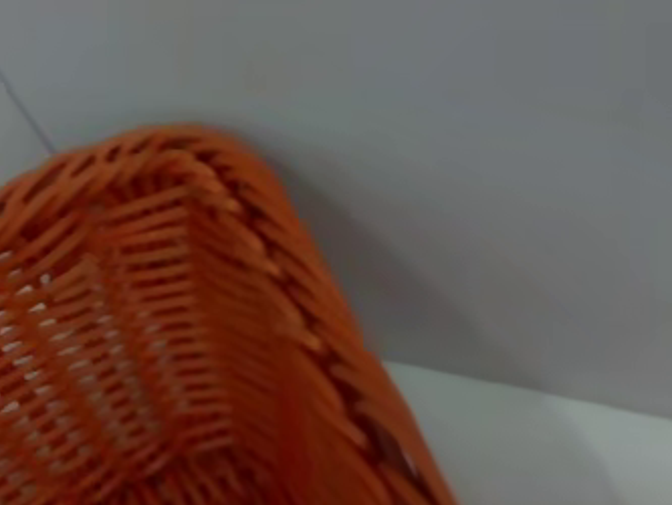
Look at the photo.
In the comparison between the point at (269, 368) and the point at (166, 471), the closer to the camera is the point at (269, 368).
In the comparison between the point at (652, 154) and the point at (537, 433), the closer to the camera is the point at (652, 154).
In camera coordinates, the orange basket located at (124, 499) has a depth of thirty-four centimetres.
In this image, the depth of the point at (291, 180) is roughly twenty-nine centimetres.
Straight-line distance, the point at (537, 433) to the orange basket located at (124, 499): eleven centimetres.
The range from the camera to the point at (19, 126) is thirty-three centimetres.
The z-distance from the camera to the point at (596, 380) is thirty-one centimetres.
